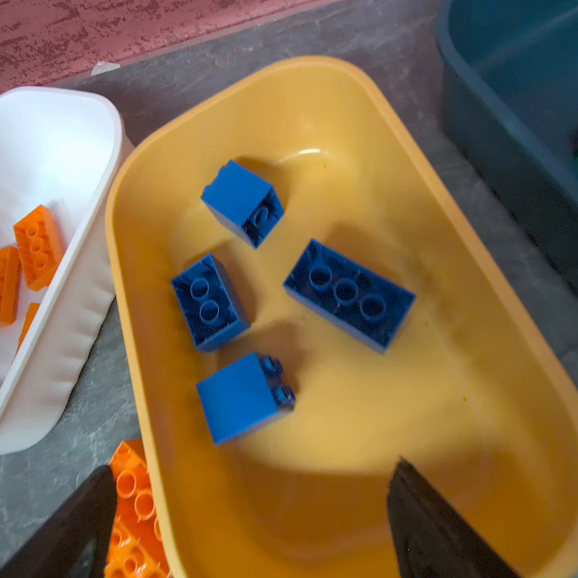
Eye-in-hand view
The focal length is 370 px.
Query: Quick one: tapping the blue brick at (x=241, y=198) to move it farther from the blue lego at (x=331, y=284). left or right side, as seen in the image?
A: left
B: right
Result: B: right
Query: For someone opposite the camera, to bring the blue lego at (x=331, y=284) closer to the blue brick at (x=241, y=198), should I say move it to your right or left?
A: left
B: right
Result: B: right
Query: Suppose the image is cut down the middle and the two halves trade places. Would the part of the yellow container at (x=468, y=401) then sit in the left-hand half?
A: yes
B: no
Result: A: yes
